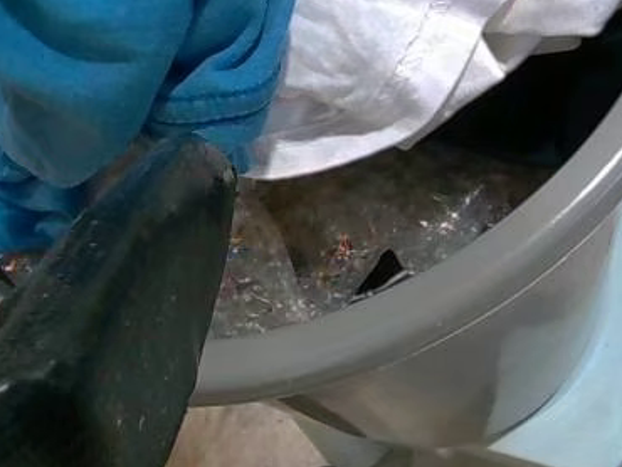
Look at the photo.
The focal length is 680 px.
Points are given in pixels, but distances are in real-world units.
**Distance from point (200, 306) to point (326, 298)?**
143 mm.

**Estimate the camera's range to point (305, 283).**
231 mm.

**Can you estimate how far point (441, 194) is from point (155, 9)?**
135 mm.

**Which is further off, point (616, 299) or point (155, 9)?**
Point (616, 299).

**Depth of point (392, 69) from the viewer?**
174 mm.

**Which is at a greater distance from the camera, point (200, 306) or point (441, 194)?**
Point (441, 194).

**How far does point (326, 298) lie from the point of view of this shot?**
234 mm.

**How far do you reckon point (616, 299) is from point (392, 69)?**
333 mm.

